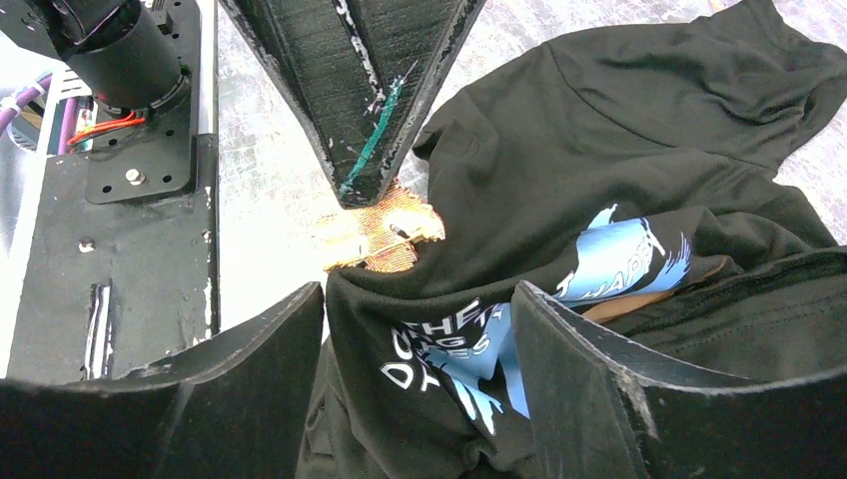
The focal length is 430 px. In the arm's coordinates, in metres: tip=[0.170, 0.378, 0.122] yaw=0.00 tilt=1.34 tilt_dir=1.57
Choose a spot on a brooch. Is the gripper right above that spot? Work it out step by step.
Brooch: pixel (384, 236)
Where the gripper would land: (416, 289)
Offset right in the picture ≈ -0.010 m
Offset up in the picture ≈ 0.009 m
Picture right, in the arm's axes = (cos(yaw), sin(yaw)) = (cos(0.00), sin(0.00)) = (1.000, 0.000)
Picture up, in the arm's axes = (-sin(yaw), cos(yaw)) = (0.000, 1.000)
Move = offset right * picture right + offset up * picture up = -0.010 * (1.000, 0.000) + 0.009 * (0.000, 1.000) = (-0.010, 0.009) m
New position = tip + move = (0.170, 0.378) + (-0.010, 0.009) = (0.160, 0.387) m
Length of the move = sqrt((-0.010)^2 + 0.009^2) = 0.013 m
Lined up (within 0.02 m)? 0.013 < 0.02, so yes
